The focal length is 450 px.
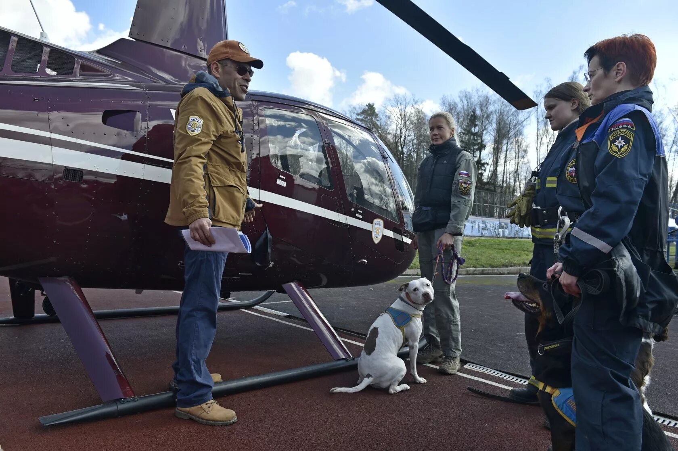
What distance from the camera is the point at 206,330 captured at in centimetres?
279

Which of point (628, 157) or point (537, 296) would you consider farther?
point (537, 296)

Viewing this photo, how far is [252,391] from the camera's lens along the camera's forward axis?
10.9 ft

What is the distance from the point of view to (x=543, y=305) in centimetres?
232

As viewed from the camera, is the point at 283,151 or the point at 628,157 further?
the point at 283,151

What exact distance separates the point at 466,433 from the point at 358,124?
10.3ft

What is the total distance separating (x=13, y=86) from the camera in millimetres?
2770

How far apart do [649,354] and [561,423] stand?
26.8 inches

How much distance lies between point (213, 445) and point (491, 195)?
38.7 metres

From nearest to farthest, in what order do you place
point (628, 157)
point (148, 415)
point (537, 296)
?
1. point (628, 157)
2. point (537, 296)
3. point (148, 415)

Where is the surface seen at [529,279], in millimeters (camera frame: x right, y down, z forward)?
(1003, 284, 2383)

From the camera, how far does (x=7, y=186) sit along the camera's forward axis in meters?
2.69

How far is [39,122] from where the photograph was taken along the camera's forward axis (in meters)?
2.77

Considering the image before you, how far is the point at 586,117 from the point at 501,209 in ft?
128

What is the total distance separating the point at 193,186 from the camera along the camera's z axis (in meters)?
2.59

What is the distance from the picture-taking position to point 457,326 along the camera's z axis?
13.1 ft

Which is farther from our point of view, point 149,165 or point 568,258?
point 149,165

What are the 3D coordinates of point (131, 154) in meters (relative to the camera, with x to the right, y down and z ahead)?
(-1.41, -0.48, 3.07)

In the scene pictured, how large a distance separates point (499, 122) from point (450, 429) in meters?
54.5

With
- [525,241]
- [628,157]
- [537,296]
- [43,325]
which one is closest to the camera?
[628,157]

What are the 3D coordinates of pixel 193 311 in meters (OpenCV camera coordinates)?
(-0.89, 0.52, 2.77)

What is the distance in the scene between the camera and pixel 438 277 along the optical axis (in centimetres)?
402

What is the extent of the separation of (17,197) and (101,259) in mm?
611
